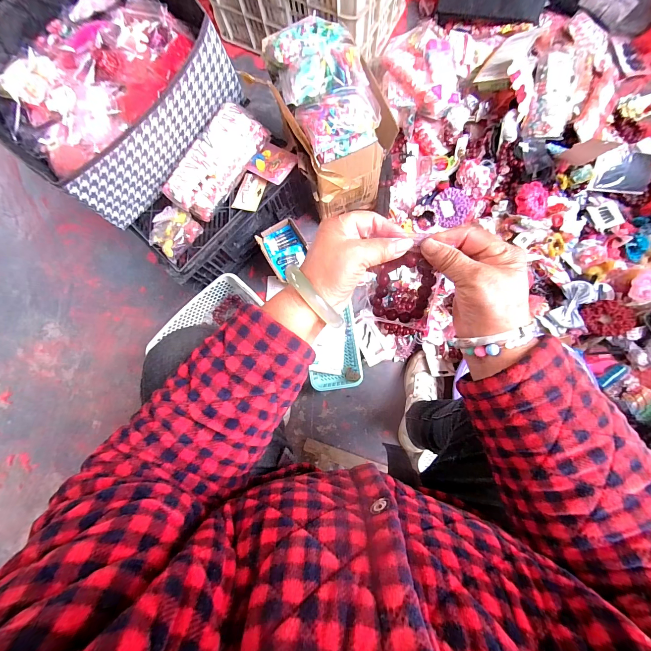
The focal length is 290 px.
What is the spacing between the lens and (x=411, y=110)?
2.530 feet

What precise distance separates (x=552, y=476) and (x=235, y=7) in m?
1.250

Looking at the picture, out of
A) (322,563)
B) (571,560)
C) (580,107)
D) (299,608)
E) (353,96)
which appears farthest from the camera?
(580,107)

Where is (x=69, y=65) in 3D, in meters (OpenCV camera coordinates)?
(-0.460, -0.468, 0.520)

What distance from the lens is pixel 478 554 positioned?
203 mm

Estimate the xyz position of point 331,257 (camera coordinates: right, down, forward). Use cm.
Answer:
(0.5, -5.7, 24.0)

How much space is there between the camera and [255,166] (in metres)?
0.631

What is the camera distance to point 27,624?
0.126 metres

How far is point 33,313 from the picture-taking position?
86.1 cm

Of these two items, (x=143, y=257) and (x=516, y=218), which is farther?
(x=143, y=257)

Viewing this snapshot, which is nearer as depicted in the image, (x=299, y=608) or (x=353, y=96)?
(x=299, y=608)

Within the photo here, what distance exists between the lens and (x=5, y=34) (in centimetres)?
54.1

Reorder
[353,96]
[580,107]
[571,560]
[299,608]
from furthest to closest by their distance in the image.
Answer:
[580,107] → [353,96] → [571,560] → [299,608]

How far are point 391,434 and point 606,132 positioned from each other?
0.970 m

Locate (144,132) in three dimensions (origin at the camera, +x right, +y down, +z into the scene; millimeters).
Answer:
(-311, -332, 498)

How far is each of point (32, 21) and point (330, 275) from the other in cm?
83.9

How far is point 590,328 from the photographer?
70.3cm

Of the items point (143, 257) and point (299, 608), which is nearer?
point (299, 608)

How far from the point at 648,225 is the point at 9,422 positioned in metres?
1.791

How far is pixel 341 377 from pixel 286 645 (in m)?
0.626

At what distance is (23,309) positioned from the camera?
2.852 feet

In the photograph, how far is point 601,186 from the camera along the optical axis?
77.5cm

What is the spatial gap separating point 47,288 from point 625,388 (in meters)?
1.576
